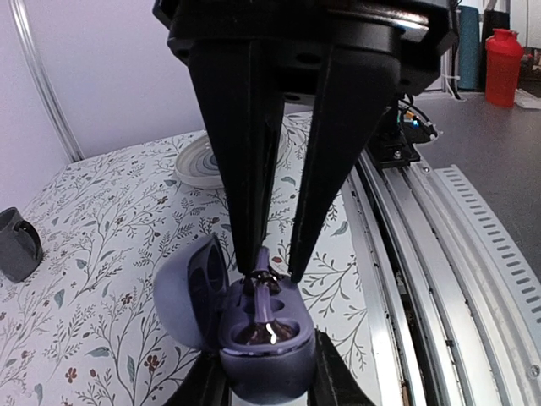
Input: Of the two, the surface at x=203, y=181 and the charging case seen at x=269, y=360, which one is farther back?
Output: the surface at x=203, y=181
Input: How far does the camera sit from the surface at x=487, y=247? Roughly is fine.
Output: approx. 0.23 m
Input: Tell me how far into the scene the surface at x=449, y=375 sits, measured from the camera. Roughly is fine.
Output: approx. 0.15 m
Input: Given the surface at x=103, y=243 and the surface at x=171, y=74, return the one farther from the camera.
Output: the surface at x=171, y=74
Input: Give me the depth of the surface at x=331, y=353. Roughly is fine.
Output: approx. 0.08 m
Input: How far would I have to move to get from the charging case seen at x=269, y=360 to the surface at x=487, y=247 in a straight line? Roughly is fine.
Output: approx. 0.27 m
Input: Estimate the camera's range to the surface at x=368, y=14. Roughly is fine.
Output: approx. 0.07 m
